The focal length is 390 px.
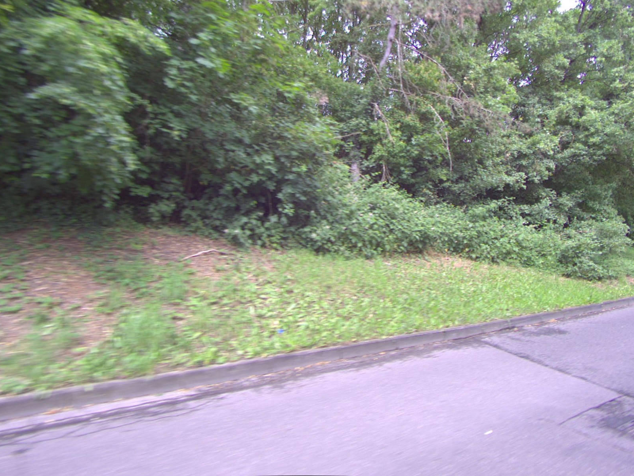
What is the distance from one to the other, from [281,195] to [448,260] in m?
4.68

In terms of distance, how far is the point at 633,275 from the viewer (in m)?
15.5

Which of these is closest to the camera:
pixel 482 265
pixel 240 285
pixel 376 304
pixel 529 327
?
pixel 240 285

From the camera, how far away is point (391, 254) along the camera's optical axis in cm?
953

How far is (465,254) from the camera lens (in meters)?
11.3

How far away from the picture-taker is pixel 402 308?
6753 millimetres

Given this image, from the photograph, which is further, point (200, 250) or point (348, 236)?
point (348, 236)

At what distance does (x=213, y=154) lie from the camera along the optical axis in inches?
301

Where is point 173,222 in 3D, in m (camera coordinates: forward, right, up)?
(7.86, -2.93, 0.30)

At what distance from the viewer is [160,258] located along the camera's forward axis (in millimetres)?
6320

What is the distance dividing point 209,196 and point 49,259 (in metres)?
3.16

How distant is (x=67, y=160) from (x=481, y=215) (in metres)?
11.3

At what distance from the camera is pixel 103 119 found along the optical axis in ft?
14.0

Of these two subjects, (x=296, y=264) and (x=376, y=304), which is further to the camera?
(x=296, y=264)

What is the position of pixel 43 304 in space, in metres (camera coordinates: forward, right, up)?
(4.63, -3.32, -0.77)

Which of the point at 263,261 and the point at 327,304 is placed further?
the point at 263,261

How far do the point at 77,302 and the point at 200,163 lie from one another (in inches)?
159

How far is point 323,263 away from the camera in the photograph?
24.6 ft

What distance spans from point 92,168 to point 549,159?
14963 millimetres

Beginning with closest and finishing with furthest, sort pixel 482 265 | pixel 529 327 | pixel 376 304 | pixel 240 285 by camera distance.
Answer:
pixel 240 285 < pixel 376 304 < pixel 529 327 < pixel 482 265

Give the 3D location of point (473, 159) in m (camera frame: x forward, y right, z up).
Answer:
(15.56, 6.16, 2.97)

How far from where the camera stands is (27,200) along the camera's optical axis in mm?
6576

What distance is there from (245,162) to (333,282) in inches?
121
